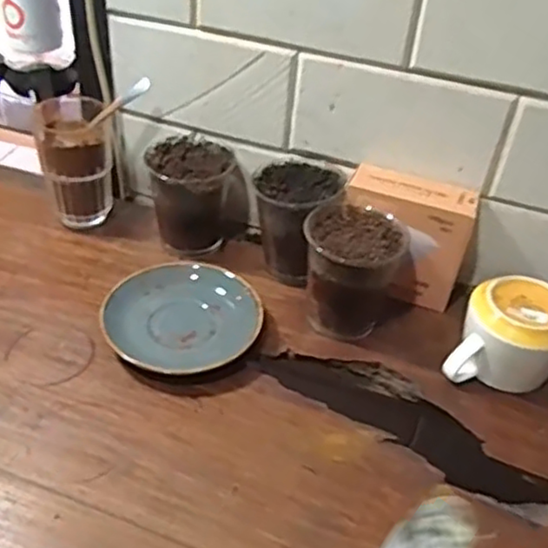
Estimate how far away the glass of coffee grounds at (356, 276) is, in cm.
62.0
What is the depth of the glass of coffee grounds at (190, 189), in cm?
69.6
